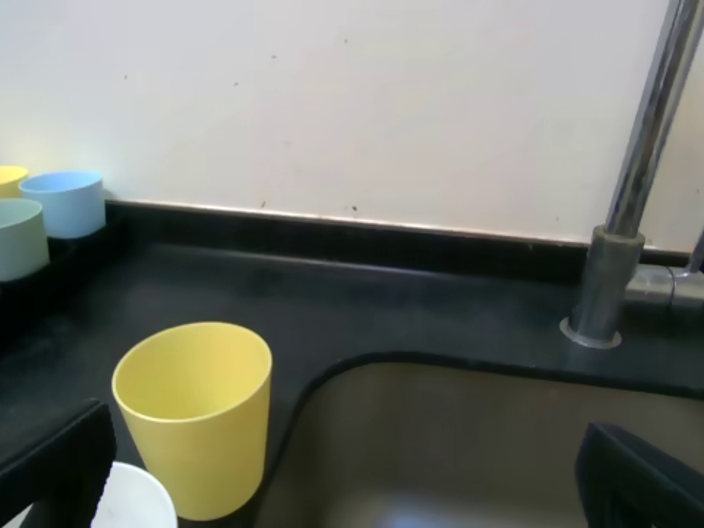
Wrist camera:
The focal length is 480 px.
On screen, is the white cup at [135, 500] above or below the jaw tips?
below
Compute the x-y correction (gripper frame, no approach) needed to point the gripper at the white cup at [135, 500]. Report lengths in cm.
left by 8.0, down by 8.8
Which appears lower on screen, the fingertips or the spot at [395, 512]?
the spot at [395, 512]
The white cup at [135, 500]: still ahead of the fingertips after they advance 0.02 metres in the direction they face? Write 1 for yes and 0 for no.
1
